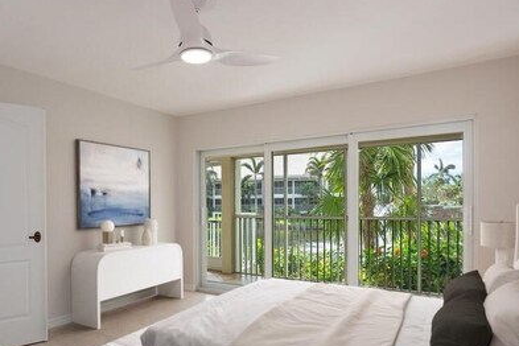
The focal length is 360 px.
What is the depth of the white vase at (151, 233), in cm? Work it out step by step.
Endpoints: (150, 218), (149, 245)
Physical size ≈ 34.0 cm
Size in the image = √((150 - 149)² + (245 - 218)²) = 27 px
Distance = focal length · physical size / size in the image = 360 · 34.0 / 27 = 453.3 cm
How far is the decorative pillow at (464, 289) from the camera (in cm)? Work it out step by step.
Endpoints: (442, 293), (486, 293)
Physical size ≈ 25.0 cm
Size in the image = 486 - 442 = 44 px
Distance = focal length · physical size / size in the image = 360 · 25.0 / 44 = 204.5 cm
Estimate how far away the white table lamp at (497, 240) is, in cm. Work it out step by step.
Endpoints: (497, 221), (497, 264)
Physical size ≈ 33.6 cm
Size in the image = 264 - 221 = 43 px
Distance = focal length · physical size / size in the image = 360 · 33.6 / 43 = 281.3 cm
